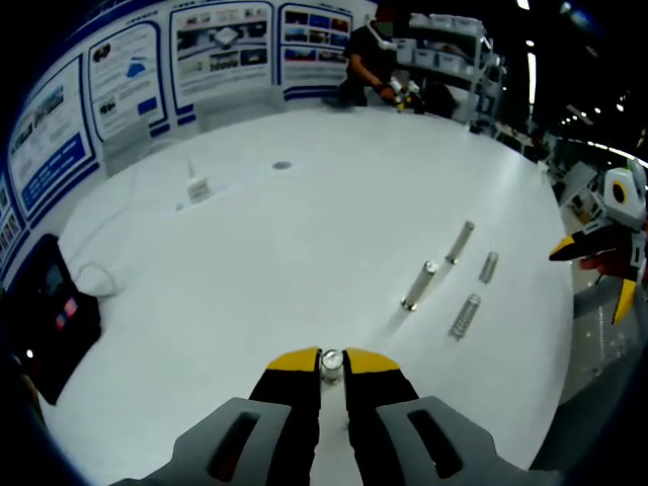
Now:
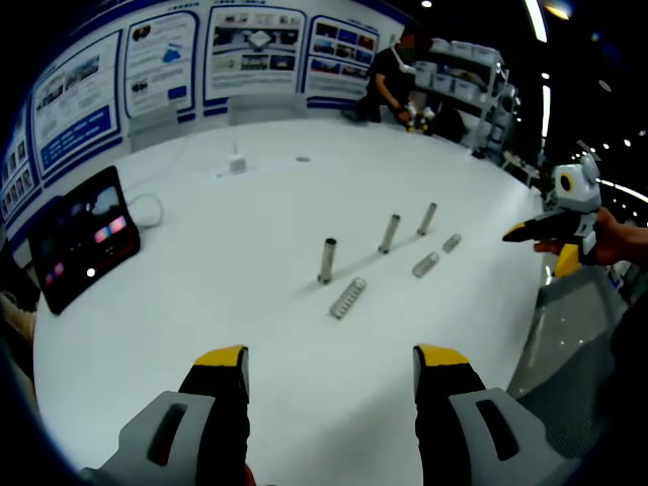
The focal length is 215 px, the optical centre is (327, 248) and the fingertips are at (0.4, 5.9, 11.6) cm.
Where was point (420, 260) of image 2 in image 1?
[461, 308]
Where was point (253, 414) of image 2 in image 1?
out of view
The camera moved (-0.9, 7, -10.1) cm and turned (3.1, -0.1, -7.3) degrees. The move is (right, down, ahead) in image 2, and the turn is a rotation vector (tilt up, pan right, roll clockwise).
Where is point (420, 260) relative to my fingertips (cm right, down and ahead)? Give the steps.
In image 1: (461, 308)
Lens distortion: too large to triangulate
Depth ~ 28.4 cm
Right of the camera ~ 13.2 cm
Down from the camera ~ 1.8 cm
Offset = (right, down, depth) - fingertips = (13.2, 1.8, 28.4) - (0.4, 5.9, 11.6) = (12.8, -4.1, 16.8) cm
Between the fingers? no
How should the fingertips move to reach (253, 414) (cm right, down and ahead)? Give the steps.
In image 1: out of view, so can't triangulate
Depth ~ 12.6 cm
Right of the camera ~ -5.9 cm
Down from the camera ~ 13.3 cm
Offset = (right, down, depth) - fingertips = (-5.9, 13.3, 12.6) - (0.4, 5.9, 11.6) = (-6.3, 7.4, 1.0) cm
Between the fingers? no
